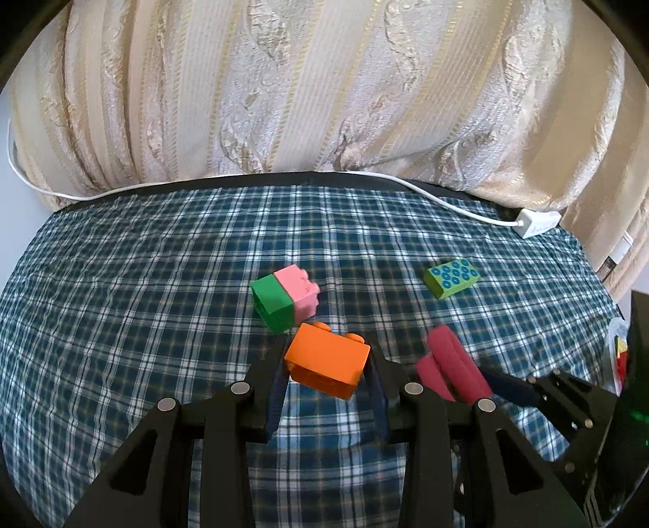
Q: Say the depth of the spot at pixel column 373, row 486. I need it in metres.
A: 0.112
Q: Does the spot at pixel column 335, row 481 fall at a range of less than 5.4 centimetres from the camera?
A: no
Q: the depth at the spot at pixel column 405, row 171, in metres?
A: 0.360
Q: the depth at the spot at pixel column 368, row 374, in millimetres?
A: 100
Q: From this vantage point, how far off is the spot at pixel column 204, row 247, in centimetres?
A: 24.1
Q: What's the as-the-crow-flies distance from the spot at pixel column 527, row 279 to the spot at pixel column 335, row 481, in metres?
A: 0.318
